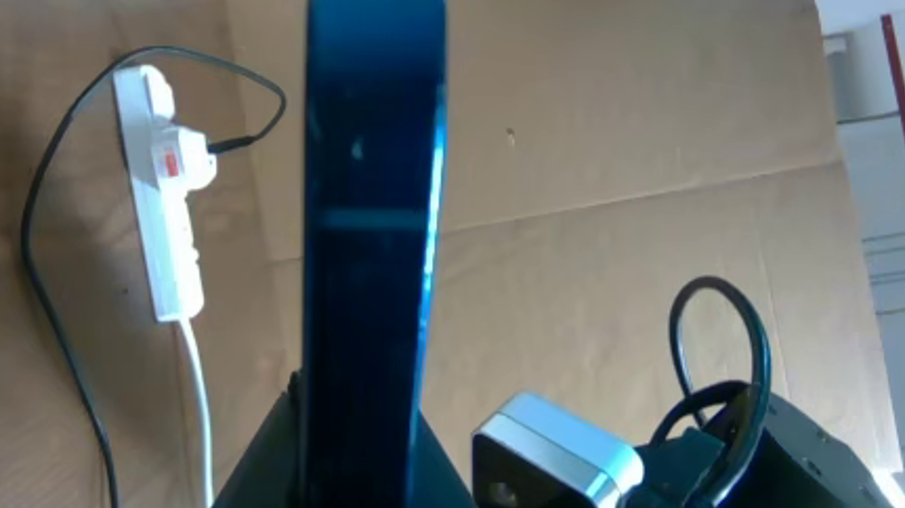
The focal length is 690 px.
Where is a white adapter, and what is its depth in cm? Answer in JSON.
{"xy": [171, 164], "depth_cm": 52.6}
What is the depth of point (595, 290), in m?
0.899
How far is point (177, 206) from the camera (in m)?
0.566
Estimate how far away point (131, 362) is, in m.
0.489
